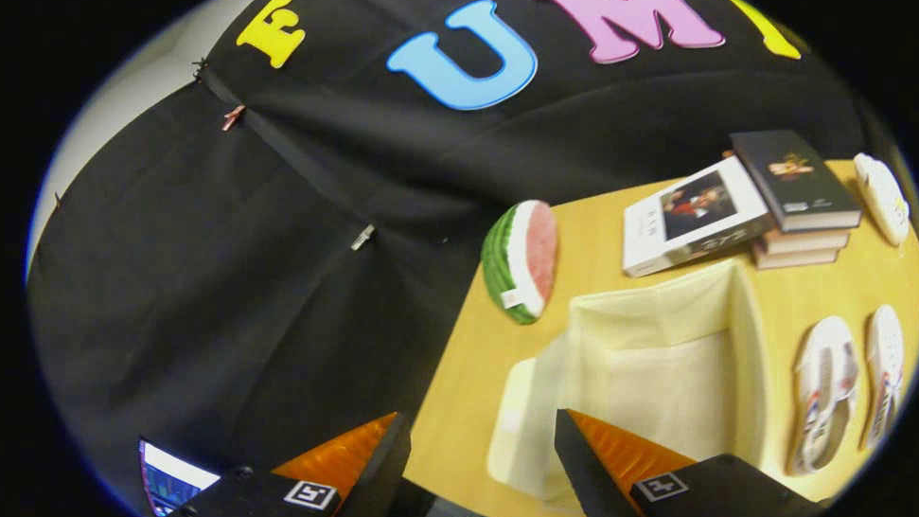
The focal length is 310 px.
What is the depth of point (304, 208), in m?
0.86
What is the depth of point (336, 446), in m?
0.10
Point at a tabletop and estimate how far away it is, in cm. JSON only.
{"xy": [474, 366], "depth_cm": 63.5}
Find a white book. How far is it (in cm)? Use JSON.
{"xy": [692, 215], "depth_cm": 40.5}
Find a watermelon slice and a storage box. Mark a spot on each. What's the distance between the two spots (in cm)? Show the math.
Watermelon slice: pixel (520, 260), depth ≈ 57.5 cm
Storage box: pixel (673, 357), depth ≈ 36.8 cm
Gap in the image plane ≈ 26.1 cm
Depth gap = 57.5 - 36.8 = 20.7 cm
Total distance = √(gap in the image plane² + depth gap²) = √(26.1² + 20.7²) = 33.3 cm
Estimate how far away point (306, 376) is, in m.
0.79
